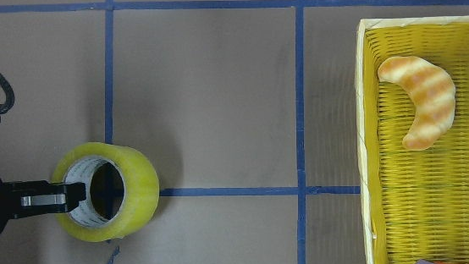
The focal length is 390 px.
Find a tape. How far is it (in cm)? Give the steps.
Location: (83, 222)
Opposite edges: (101, 143), (112, 238)
Size in pixels = sqrt((112 - 101)^2 + (238 - 143)^2) = 96 px
Physical size ≈ 11.0 cm
Depth = focal length * physical size / size in pixels = 390 * 11.0 / 96 = 44.7 cm
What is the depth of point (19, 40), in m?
0.50
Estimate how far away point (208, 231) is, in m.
0.50
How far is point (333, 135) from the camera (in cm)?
49.5
